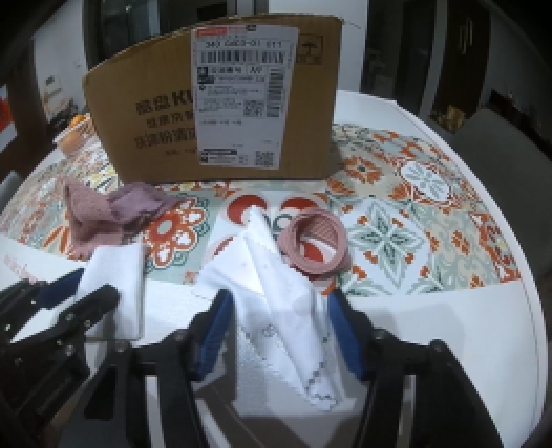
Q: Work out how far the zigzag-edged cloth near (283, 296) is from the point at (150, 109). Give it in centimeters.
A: 17.9 cm
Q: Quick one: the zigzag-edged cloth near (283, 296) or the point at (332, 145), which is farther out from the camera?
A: It would be the point at (332, 145).
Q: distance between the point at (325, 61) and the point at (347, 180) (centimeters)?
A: Around 11.9 cm, point to point.
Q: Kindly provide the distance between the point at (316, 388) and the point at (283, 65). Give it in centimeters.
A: Roughly 19.5 cm in a straight line.
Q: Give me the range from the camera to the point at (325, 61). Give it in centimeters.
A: The depth is 10.7 cm.
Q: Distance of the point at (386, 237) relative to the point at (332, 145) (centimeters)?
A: That's roughly 15.2 cm.
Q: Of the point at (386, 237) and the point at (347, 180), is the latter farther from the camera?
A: yes
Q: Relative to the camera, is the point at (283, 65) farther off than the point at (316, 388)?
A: yes
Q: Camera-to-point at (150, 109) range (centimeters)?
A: 12.9 cm or so.
